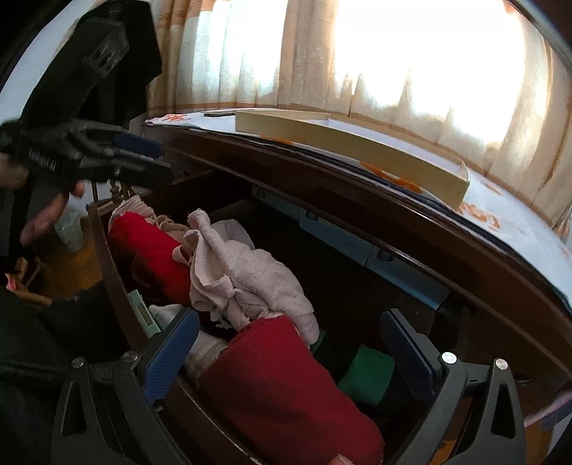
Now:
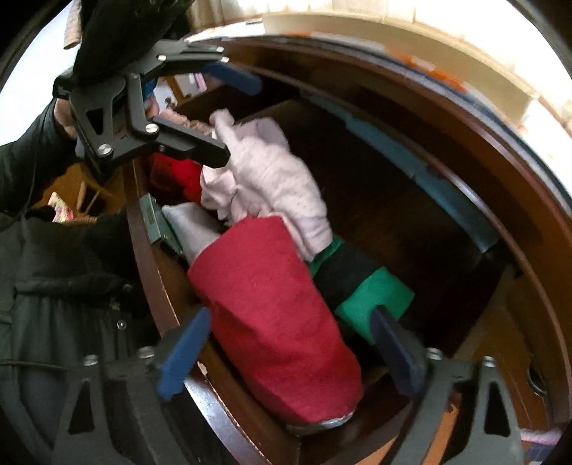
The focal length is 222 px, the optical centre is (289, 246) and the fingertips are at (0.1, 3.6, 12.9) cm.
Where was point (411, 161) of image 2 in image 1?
[363, 251]
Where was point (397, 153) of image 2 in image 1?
[350, 246]
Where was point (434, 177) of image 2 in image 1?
[384, 261]
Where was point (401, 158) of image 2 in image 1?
[353, 250]
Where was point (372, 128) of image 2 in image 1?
[329, 227]
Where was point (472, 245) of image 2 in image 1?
[425, 307]
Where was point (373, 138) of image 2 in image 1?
[327, 236]
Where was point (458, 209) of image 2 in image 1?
[408, 281]
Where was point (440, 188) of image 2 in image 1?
[390, 268]
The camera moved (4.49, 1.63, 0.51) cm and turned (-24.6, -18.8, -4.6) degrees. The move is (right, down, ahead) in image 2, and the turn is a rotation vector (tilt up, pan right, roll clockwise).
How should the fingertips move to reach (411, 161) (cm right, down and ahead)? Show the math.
In image 1: (363, 251)
Lens distortion: too large to triangulate
Estimated depth ≈ 21.6 cm
Right of the camera ≈ 14.2 cm
Down from the camera ≈ -9.9 cm
Offset = (right, down, depth) − fingertips = (14.2, -9.9, 21.6) − (0.1, 3.6, 12.9) = (14.1, -13.5, 8.7) cm
Between the fingers? no
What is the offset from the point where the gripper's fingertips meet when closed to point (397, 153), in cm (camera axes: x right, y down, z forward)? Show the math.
In image 1: (350, 246)
Lens distortion: too large to triangulate
Estimated depth ≈ 22.8 cm
Right of the camera ≈ 13.0 cm
Down from the camera ≈ -11.2 cm
Offset = (right, down, depth) − fingertips = (13.0, -11.2, 22.8) − (0.1, 3.6, 12.9) = (12.9, -14.8, 9.9) cm
Between the fingers? no
